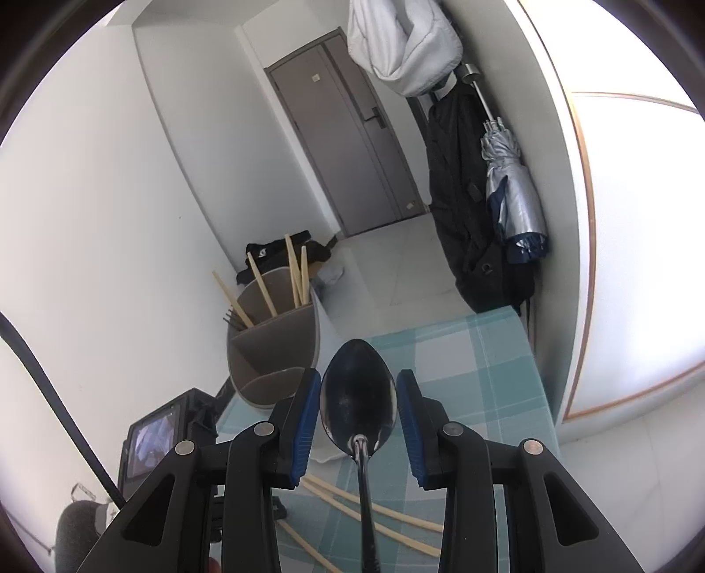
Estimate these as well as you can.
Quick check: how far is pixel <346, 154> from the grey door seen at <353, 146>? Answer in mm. 107 mm
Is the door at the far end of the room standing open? No, it is closed.
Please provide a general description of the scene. A robotic gripper is positioned above a table with a checked cloth, on which there are loose sticks and a container of utensils. Beyond the table, a tiled floor leads to a door between pale walls. Several items, including dark fabric and an umbrella, hang along the wall on the right.
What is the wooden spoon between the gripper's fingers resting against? The spoon between the gripper's fingers is not wooden; it appears to be shiny metal.
